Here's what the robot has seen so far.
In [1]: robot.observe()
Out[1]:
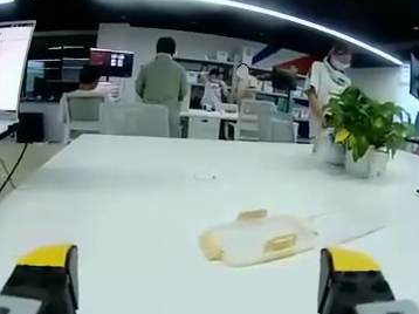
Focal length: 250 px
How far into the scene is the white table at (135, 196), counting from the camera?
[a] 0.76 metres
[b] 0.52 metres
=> b
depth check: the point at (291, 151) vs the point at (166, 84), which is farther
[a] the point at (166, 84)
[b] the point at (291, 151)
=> a
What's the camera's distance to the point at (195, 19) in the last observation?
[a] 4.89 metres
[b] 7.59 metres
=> a
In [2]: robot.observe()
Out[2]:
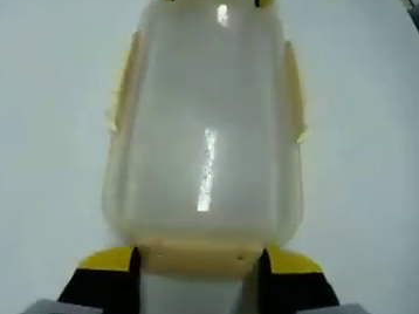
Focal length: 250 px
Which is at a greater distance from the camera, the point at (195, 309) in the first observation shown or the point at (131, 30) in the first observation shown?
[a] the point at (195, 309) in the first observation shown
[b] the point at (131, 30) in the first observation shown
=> b
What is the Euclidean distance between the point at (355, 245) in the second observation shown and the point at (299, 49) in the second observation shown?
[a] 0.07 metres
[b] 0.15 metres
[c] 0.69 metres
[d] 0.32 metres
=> b
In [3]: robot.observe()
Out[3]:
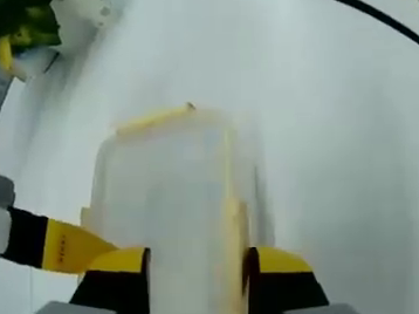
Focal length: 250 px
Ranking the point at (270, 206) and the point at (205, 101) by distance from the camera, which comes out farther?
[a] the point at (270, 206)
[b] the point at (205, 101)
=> b
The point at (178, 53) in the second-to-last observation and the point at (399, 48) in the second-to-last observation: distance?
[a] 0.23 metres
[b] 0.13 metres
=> a
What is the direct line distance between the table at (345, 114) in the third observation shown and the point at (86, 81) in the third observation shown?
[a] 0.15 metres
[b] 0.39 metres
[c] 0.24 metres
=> b
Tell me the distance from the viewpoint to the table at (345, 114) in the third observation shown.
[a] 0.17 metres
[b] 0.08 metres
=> a
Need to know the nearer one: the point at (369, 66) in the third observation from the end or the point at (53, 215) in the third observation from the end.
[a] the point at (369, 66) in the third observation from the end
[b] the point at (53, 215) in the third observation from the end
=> b
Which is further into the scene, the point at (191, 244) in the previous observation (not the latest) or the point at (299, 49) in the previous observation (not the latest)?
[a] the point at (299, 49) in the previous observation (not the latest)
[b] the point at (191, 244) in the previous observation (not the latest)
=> a
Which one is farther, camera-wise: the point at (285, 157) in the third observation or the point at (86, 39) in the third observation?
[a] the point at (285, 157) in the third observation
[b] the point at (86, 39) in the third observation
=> b
